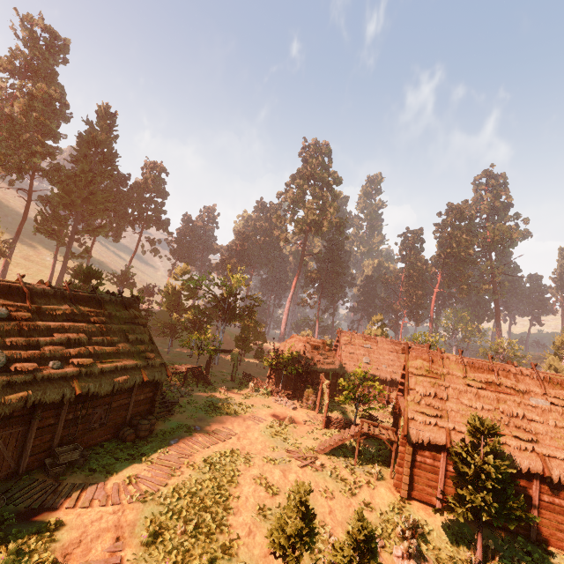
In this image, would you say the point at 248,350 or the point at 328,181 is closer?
the point at 248,350

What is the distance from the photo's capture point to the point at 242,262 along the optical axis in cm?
6988

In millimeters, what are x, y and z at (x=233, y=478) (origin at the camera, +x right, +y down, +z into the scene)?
(-2447, 9990, 14367)

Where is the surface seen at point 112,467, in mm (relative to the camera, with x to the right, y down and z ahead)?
(-8055, 8809, 13391)

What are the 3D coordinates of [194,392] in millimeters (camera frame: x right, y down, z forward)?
(-7846, 9897, 25234)

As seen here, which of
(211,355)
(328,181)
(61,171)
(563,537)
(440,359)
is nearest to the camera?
(563,537)

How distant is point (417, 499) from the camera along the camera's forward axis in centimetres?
1543

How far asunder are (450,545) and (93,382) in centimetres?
1864

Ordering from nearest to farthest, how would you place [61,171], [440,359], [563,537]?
[563,537]
[440,359]
[61,171]

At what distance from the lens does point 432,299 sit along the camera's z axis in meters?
71.2

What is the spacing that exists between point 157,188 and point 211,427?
5380 centimetres

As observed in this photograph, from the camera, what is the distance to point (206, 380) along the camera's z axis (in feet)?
93.2

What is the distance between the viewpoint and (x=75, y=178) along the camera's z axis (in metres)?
43.7

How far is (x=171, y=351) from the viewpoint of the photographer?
43.2m

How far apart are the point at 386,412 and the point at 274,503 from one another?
830 inches

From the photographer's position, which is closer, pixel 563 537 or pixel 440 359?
pixel 563 537

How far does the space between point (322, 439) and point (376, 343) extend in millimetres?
20493

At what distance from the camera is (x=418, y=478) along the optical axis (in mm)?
15391

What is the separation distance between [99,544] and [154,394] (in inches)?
364

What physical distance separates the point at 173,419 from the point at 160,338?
104 ft

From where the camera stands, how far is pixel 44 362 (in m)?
12.9

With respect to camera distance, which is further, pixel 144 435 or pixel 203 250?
pixel 203 250

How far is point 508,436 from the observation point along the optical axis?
14.8 m
